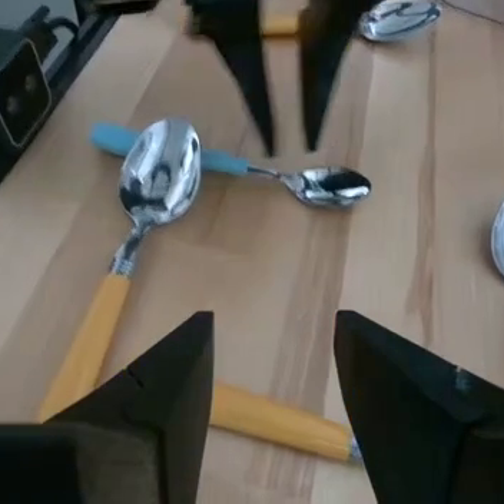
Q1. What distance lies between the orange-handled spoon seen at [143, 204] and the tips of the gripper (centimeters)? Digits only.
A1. 13.8

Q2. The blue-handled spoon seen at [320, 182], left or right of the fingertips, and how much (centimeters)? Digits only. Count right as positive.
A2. 3.7

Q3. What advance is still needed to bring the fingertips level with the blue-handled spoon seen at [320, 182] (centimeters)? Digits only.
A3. 15.3

